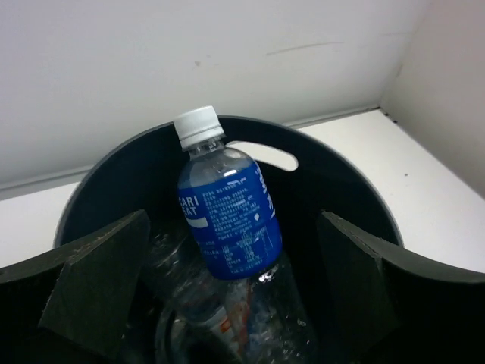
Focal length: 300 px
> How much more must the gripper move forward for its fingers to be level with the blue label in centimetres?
2.7 cm.
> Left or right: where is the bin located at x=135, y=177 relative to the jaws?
Left.
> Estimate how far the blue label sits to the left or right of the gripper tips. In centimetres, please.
Left by 0.3 cm.
